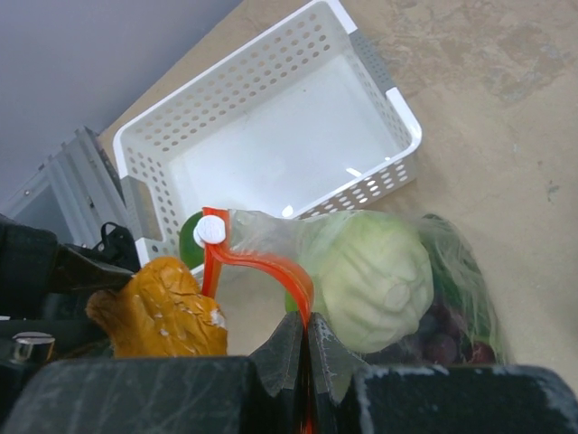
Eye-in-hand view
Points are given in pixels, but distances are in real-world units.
Based on this photo, what's the distance between point x=471, y=216 and point x=273, y=169? Answer in a sentence.
The vector from point x=471, y=216 to point x=273, y=169 has a length of 8.9 in.

For point x=353, y=281 and point x=325, y=201, which is farther from the camera? Answer in a sentence.
From the camera's viewpoint, the farther of point x=353, y=281 and point x=325, y=201 is point x=325, y=201.

Depth estimate for point x=273, y=169, please. Tell me briefly.
The photo places point x=273, y=169 at a depth of 18.5 in.

What's the camera depth reading for point x=46, y=162? Tell me briefly.
The camera sees point x=46, y=162 at a depth of 24.8 in.

Depth order question: does point x=471, y=216 come after point x=306, y=54 going away from the camera? Write 1 for yes and 0 for no.
0

Say the depth of point x=480, y=30. Tell me briefly.
The z-distance from the camera to point x=480, y=30 is 16.6 in.

How far is point x=306, y=54 located from point x=353, y=281? Tell me briefly.
The straight-line distance between point x=306, y=54 and point x=353, y=281 is 12.9 in.

How far is point x=480, y=30 located from point x=325, y=201? Tell me briefly.
The distance from point x=480, y=30 to point x=325, y=201 is 10.7 in.

